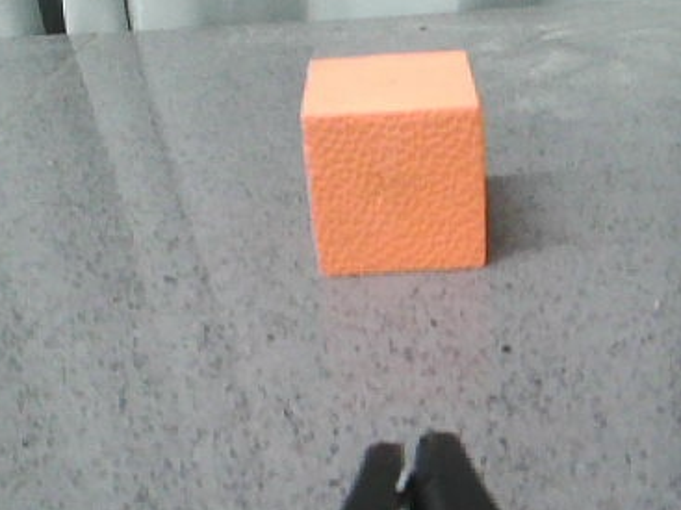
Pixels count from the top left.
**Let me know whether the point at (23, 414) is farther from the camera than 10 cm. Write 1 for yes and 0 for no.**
1

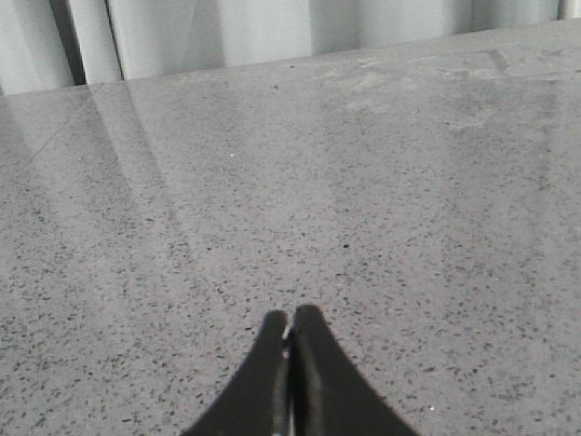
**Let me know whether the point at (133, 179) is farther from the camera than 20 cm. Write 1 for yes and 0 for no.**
1

